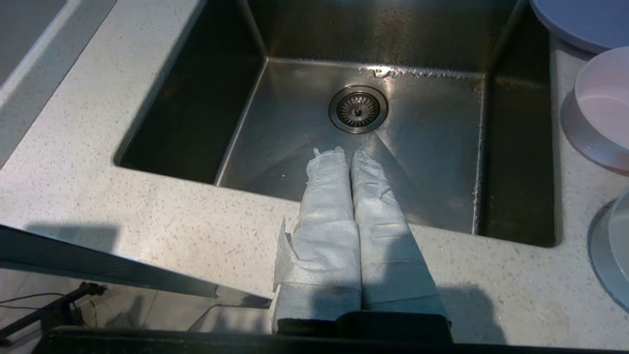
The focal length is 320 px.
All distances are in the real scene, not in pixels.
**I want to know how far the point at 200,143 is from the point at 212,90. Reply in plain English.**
About 9.3 centimeters, straight-line.

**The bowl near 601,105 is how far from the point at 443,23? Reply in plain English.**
Close to 26.4 centimeters.

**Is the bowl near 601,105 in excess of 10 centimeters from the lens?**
yes

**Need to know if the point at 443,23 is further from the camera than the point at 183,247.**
yes

